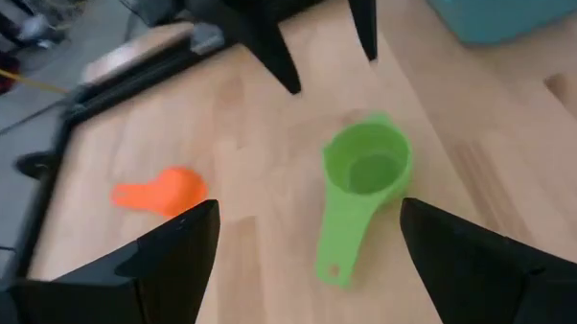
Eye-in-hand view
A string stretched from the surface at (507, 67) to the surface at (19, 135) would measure 3.67m.
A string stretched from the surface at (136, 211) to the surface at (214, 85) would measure 0.20m.
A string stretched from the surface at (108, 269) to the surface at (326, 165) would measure 0.21m.
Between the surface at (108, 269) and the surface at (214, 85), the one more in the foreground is the surface at (108, 269).
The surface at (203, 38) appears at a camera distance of 0.46m.
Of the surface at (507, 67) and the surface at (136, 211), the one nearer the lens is the surface at (507, 67).
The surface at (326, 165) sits 0.26m from the camera.
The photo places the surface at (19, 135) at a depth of 2.80m.
